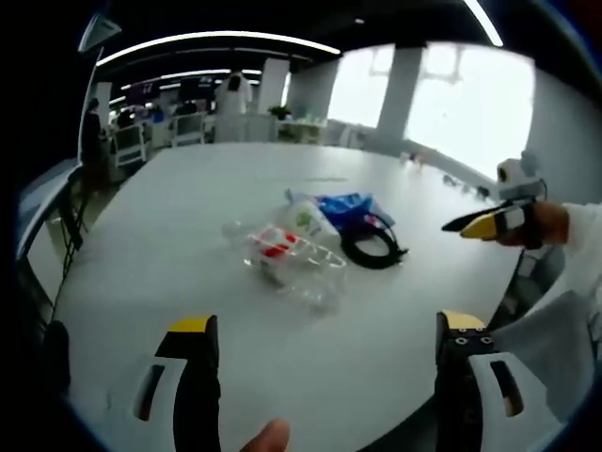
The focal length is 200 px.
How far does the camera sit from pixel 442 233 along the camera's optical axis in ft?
1.51

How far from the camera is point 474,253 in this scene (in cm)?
40.4

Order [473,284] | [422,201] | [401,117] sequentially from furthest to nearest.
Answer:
[401,117]
[422,201]
[473,284]

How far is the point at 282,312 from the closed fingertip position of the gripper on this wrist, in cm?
10.2

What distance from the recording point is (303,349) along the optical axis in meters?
0.17

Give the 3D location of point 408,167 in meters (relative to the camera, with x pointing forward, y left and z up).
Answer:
(1.224, -0.602, 0.444)

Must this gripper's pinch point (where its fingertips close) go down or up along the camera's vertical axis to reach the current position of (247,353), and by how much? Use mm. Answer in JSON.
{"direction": "down", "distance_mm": 67}

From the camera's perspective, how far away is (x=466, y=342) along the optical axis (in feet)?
0.20

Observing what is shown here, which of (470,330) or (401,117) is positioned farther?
(401,117)

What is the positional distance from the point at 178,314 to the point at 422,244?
0.45m

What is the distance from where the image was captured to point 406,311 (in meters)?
0.24

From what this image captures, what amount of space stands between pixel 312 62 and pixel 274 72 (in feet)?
3.57

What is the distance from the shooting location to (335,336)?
19.5 cm

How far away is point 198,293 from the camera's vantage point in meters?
0.20

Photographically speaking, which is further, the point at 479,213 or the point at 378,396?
the point at 479,213

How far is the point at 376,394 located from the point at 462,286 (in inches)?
10.33

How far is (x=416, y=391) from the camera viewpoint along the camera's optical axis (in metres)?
0.14

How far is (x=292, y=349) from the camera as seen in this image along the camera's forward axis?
173mm

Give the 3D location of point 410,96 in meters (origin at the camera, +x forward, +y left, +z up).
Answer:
(2.254, -1.340, 2.019)

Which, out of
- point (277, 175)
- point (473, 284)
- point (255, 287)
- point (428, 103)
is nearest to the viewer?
point (255, 287)

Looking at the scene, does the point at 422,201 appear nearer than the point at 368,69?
Yes

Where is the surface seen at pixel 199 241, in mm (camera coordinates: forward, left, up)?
(275, 191, -15)

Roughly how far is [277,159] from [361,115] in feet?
10.72

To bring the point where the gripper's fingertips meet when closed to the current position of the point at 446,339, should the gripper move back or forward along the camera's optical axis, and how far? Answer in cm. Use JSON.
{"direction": "back", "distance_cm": 5.3}

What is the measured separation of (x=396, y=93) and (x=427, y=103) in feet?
2.03

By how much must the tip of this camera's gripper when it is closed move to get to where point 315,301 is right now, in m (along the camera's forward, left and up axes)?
(0.106, 0.003, -0.033)

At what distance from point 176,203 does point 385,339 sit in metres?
0.46
